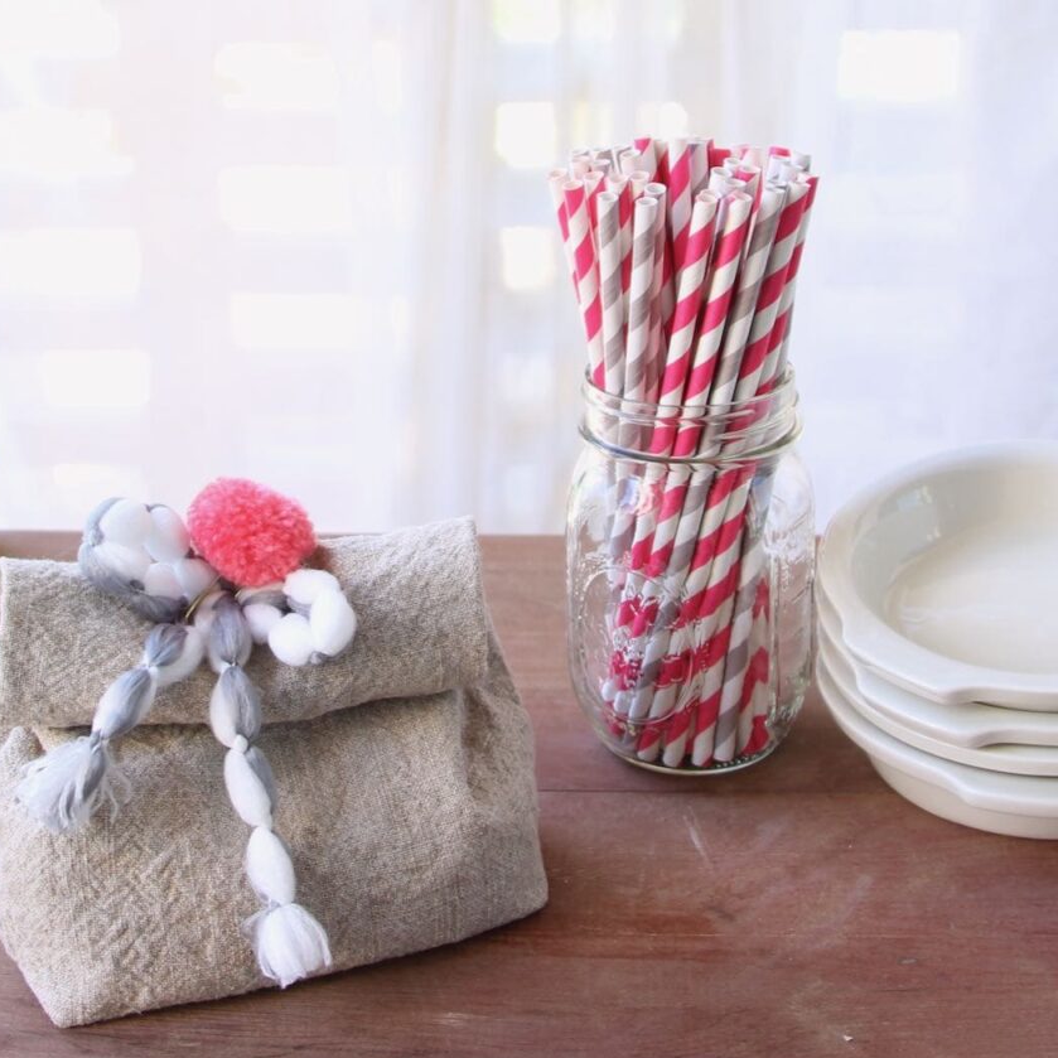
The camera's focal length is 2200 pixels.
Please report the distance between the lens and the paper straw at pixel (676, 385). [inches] 27.7 in.
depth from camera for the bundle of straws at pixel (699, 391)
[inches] 27.6 in.
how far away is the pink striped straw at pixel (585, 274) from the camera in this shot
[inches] 27.7 in.
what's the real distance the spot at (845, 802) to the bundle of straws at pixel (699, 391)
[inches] 6.1 in.
